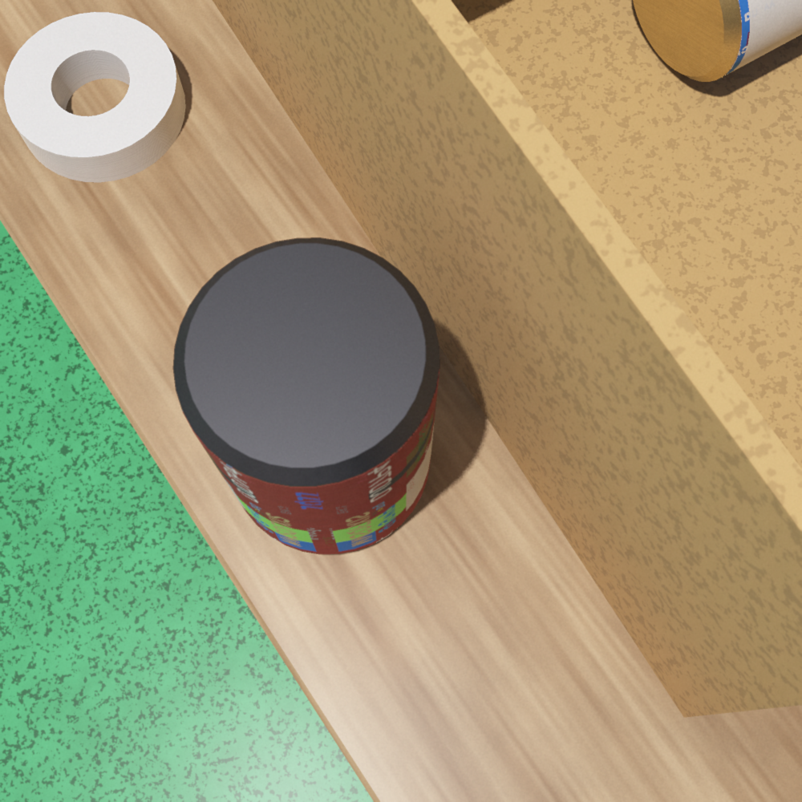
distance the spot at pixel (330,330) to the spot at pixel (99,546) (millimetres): 935
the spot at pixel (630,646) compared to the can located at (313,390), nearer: can located at (313,390)
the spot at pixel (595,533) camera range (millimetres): 336
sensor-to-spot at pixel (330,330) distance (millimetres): 282
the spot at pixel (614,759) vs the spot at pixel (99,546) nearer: spot at pixel (614,759)
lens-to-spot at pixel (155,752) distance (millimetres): 1073
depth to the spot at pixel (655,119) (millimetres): 428
